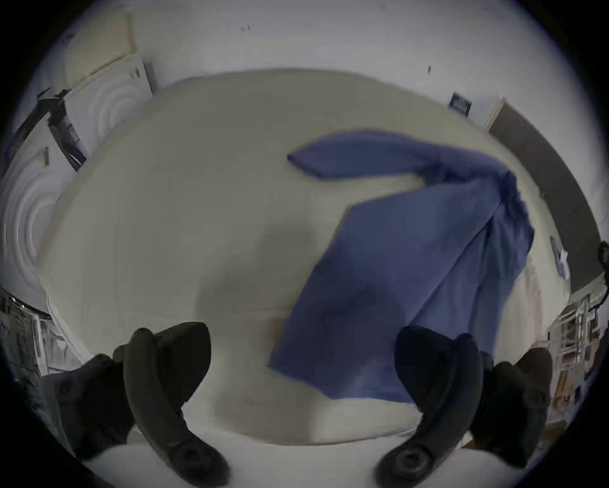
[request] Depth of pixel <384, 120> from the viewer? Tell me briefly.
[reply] Approximately 289 millimeters.
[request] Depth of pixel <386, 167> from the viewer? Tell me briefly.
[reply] Approximately 196 millimeters.
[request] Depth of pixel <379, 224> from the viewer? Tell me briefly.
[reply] Approximately 159 millimeters.
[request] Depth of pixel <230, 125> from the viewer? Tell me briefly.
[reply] Approximately 239 millimeters.
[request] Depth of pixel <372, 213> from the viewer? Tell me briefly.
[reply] Approximately 164 millimeters.
